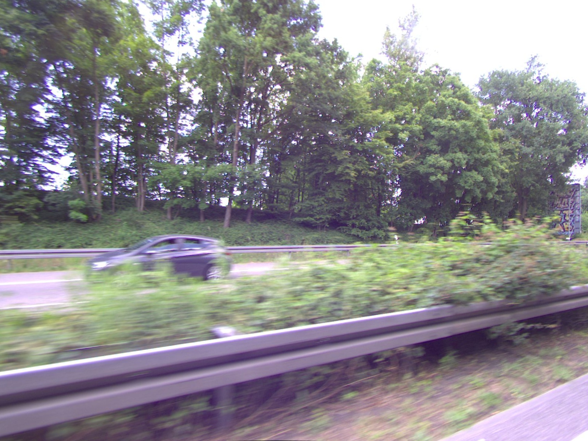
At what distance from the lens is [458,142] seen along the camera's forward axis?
26501mm

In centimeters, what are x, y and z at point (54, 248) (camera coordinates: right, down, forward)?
(-906, 102, 1325)

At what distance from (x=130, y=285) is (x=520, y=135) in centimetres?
3431

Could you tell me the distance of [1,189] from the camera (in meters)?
15.7

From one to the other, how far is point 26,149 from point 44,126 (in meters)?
1.47

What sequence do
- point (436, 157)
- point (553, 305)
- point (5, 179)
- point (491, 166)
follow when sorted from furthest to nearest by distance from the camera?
point (491, 166)
point (436, 157)
point (5, 179)
point (553, 305)

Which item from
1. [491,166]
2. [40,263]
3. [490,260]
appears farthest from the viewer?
[491,166]

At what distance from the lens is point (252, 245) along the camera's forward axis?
11.9m

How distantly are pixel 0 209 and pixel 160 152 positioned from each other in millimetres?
16719

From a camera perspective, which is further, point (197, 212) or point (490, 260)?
point (197, 212)

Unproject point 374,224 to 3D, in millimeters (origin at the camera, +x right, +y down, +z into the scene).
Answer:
(5925, 296, 27128)

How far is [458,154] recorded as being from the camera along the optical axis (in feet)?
84.9

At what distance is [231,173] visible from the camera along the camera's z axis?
20.8m

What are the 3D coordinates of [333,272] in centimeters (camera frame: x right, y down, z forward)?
(42, 53, 382)

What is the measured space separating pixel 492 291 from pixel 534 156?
3574cm

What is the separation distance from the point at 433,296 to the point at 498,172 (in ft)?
106

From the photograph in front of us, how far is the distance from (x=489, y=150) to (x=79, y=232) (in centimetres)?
2764

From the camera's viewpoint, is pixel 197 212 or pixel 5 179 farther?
pixel 197 212

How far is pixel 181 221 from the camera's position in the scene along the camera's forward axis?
66.9ft

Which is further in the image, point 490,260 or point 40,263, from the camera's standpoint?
point 40,263

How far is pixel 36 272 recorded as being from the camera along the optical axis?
11.6 meters

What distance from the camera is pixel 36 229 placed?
52.4 feet

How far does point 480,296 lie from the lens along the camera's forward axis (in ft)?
12.2
